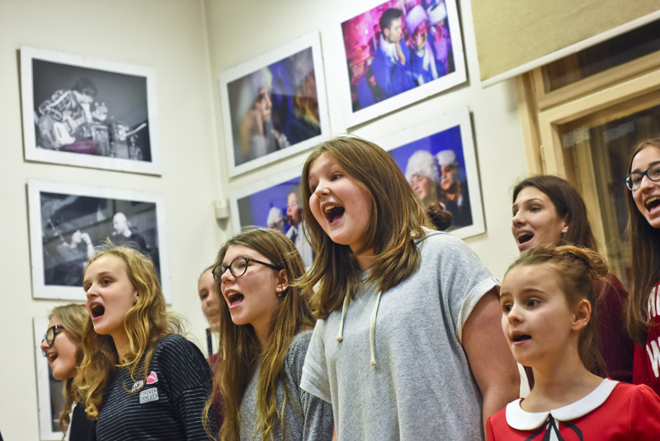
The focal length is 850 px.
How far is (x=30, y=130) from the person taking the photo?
7410 mm

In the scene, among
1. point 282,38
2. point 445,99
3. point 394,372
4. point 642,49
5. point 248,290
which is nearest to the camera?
point 394,372

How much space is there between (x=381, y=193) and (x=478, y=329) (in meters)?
0.61

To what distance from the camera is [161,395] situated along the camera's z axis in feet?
13.0

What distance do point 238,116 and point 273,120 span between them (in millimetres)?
523

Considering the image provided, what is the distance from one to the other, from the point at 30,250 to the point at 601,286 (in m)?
5.39

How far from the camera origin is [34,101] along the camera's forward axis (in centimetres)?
750

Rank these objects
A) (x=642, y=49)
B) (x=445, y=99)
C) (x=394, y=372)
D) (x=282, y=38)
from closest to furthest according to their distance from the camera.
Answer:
(x=394, y=372) < (x=642, y=49) < (x=445, y=99) < (x=282, y=38)

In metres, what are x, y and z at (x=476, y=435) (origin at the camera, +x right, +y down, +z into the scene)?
(0.44, 0.64, 2.55)

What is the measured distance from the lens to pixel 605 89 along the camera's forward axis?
217 inches

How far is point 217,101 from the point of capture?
28.4ft

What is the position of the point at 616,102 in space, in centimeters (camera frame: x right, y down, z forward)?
(185, -76, 549)

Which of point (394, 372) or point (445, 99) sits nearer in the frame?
point (394, 372)

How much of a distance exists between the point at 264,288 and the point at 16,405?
3886 mm

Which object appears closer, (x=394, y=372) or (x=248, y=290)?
(x=394, y=372)

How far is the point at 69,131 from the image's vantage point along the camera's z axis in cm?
767

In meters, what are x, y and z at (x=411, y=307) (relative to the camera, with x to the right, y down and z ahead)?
(0.25, 0.27, 2.63)

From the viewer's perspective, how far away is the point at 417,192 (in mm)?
6590

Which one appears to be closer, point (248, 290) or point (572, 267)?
point (572, 267)

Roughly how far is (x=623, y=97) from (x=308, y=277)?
320 cm

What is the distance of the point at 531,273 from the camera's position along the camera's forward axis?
261 cm

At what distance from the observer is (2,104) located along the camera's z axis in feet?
24.1

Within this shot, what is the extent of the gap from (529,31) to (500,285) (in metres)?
3.54
